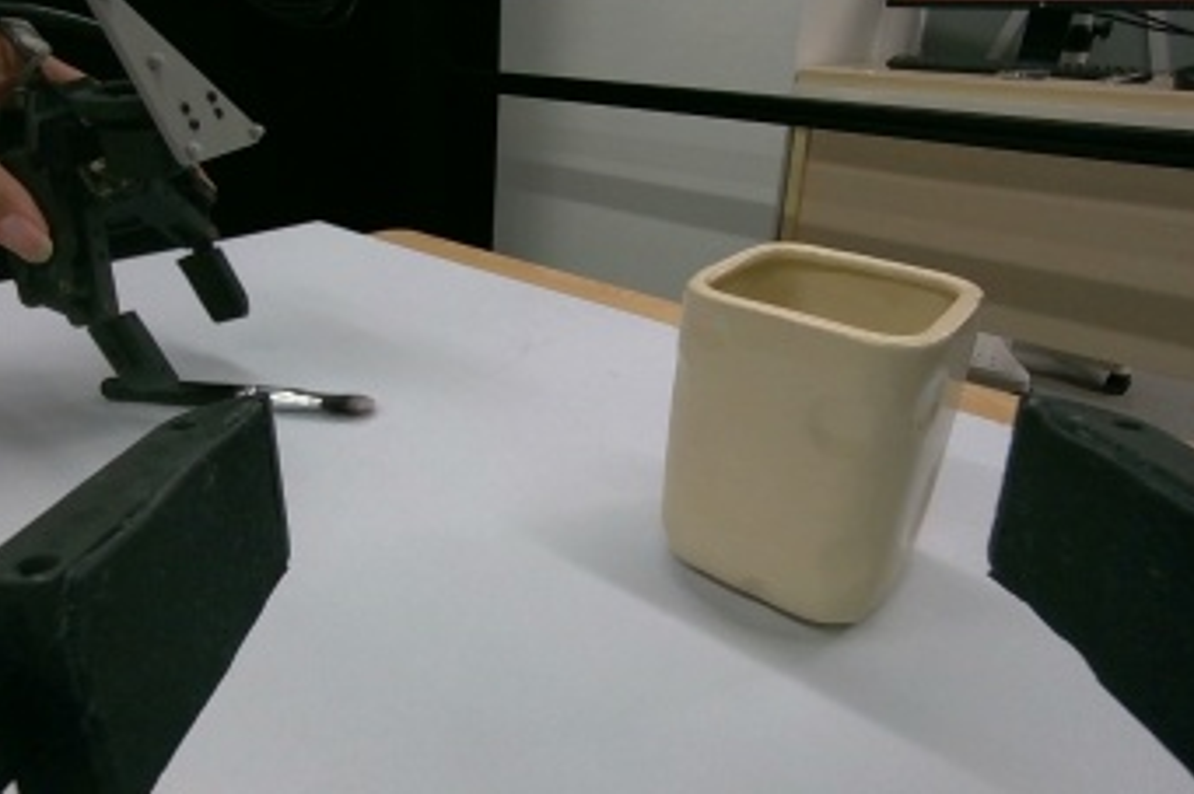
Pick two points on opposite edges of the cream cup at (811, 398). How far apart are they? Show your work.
Physical span ≈ 12.8 cm
Edge pixels: (766, 602), (843, 254)
Span in the image = sqrt((843 - 766)^2 + (602 - 254)^2) = 356 px
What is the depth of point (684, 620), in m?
0.254
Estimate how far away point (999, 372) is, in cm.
174.8
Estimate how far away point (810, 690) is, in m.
0.228
